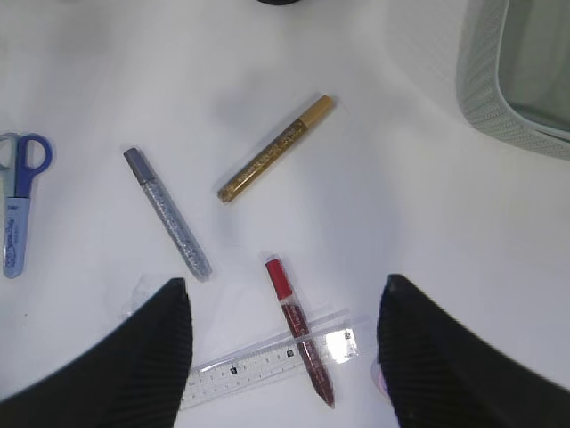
Measured against the claw, the gold glue pen @ <323, 106> lies right.
Along the gripper's pointing direction, the gold glue pen @ <323, 106> lies ahead of the fingertips by 11.0 in.
Measured against the claw, the ruler @ <254, 367> lies left.
The approach-axis offset between the TCP and the ruler @ <254, 367> is 7.0 in.
